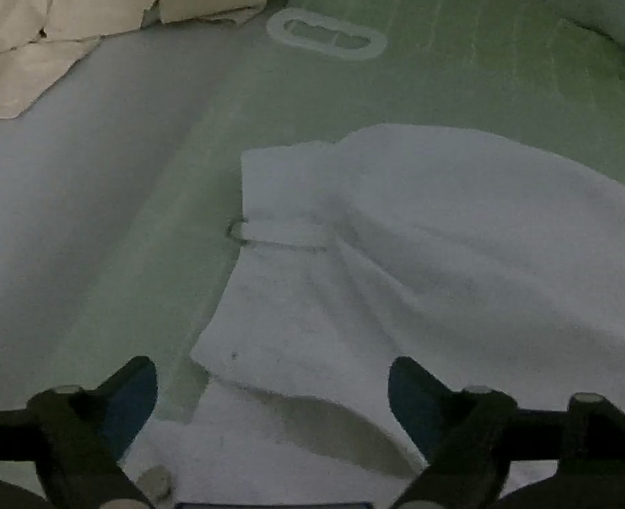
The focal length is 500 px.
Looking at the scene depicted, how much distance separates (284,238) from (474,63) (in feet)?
0.74

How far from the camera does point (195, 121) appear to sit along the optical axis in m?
0.31

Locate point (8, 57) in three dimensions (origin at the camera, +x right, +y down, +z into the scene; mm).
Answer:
(-239, -157, 325)

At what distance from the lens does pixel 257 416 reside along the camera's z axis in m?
0.21

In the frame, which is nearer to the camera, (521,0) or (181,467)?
(181,467)

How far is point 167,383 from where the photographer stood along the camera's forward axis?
220 mm

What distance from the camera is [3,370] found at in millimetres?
217

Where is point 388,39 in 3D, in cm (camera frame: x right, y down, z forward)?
(6.3, -16.9, 37.2)

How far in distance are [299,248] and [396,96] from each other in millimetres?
148

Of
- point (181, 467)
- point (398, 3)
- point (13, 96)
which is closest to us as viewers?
point (181, 467)

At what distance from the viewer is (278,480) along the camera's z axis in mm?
193

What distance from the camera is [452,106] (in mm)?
330

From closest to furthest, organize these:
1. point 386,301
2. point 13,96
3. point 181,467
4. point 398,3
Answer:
point 181,467 < point 386,301 < point 13,96 < point 398,3

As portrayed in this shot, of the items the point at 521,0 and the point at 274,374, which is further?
the point at 521,0

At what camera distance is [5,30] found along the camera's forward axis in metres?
0.32

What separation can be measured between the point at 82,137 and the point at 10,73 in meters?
0.10

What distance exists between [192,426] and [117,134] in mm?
200

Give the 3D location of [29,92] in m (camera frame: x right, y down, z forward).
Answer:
(-0.211, -0.122, 0.321)

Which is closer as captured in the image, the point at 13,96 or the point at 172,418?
the point at 172,418

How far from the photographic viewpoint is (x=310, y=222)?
0.26 meters

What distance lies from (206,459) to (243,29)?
1.062 feet

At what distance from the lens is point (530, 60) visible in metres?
0.37

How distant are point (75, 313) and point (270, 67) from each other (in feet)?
0.72
